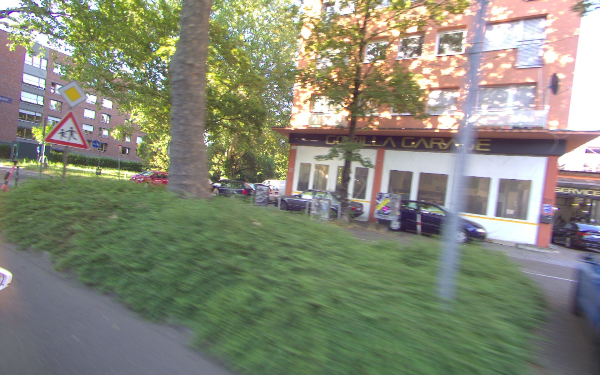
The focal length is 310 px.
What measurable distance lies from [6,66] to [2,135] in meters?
11.1

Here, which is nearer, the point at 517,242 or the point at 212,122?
the point at 517,242

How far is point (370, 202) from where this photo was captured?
1661 cm

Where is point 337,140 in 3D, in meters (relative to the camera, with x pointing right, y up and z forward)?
(2.05, 3.05, 17.53)

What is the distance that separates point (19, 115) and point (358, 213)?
217 feet

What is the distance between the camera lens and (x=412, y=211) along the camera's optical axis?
13.3 metres

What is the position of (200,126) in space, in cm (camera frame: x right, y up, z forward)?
(-204, 135, 624)

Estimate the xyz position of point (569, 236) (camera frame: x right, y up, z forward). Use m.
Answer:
(14.13, -2.08, 16.24)

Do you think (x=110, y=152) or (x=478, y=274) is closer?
(x=478, y=274)

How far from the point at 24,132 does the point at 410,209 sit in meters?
68.6

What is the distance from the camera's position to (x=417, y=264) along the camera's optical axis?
4820 millimetres

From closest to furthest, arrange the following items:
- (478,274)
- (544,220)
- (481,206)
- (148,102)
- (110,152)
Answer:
(478,274)
(544,220)
(481,206)
(148,102)
(110,152)

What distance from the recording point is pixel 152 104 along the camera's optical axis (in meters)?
26.6

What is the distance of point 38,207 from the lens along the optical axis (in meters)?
5.61

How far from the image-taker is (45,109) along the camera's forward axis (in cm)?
5675

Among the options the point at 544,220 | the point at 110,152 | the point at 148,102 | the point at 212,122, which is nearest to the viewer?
the point at 544,220

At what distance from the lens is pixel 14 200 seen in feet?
21.3

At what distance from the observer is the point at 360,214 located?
15.1m

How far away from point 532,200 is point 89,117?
7458 cm

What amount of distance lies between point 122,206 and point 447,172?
1391 cm

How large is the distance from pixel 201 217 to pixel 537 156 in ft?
48.1

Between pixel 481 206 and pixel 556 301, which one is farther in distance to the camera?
pixel 481 206

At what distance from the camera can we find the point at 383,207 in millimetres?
12274
